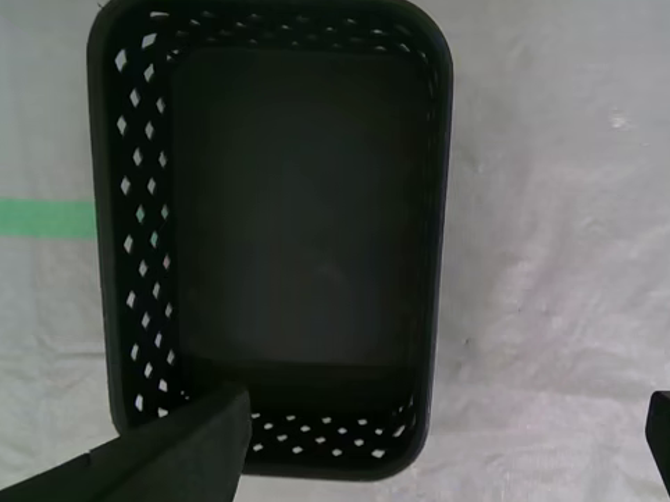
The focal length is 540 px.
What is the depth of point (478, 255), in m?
0.269
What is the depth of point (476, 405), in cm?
28.8
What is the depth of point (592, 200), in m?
0.262
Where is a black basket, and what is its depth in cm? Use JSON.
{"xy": [273, 123], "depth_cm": 25.5}
